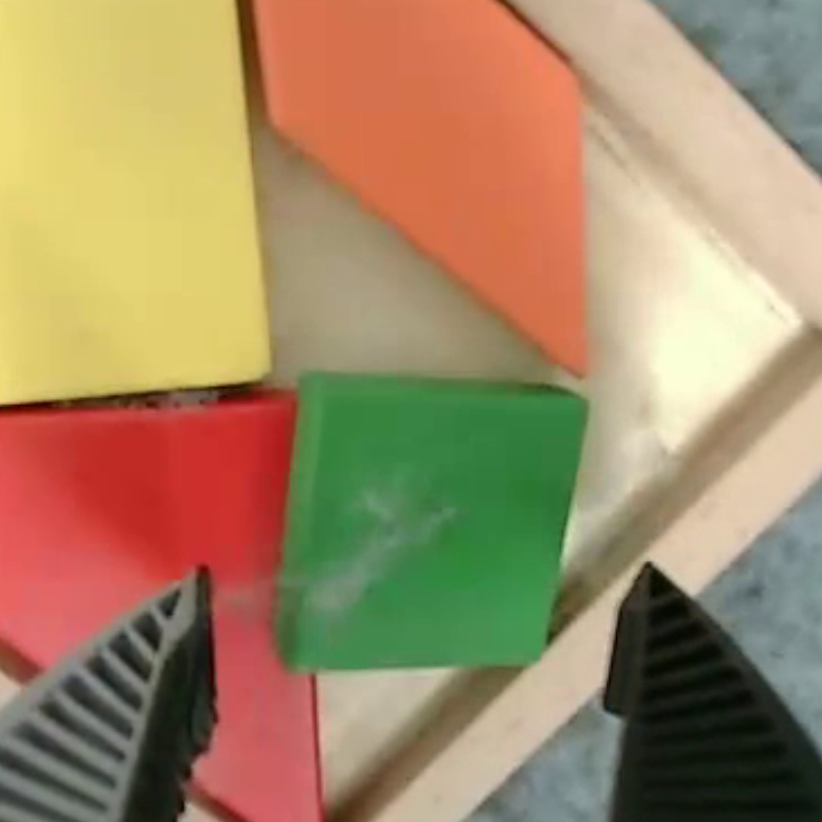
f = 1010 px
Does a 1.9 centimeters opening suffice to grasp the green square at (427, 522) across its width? no
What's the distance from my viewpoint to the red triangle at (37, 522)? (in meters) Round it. 0.13 meters
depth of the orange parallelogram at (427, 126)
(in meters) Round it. 0.11 meters
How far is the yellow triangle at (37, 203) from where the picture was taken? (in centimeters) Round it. 12 centimeters
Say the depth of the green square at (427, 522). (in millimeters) 124 millimeters
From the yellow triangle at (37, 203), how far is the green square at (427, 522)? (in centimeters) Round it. 6 centimeters
